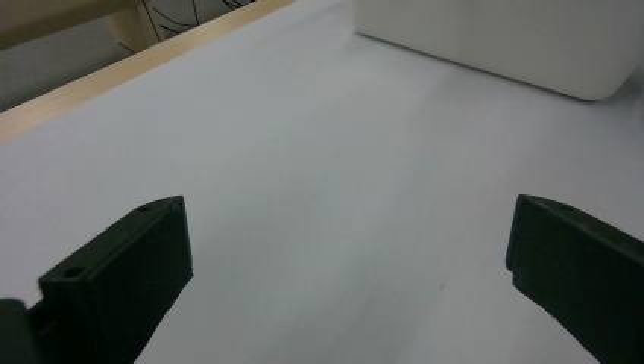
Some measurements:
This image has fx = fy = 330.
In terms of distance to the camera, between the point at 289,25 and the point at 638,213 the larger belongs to the point at 289,25.
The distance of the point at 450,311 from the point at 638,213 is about 15 cm.
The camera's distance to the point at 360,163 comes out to 25 cm.
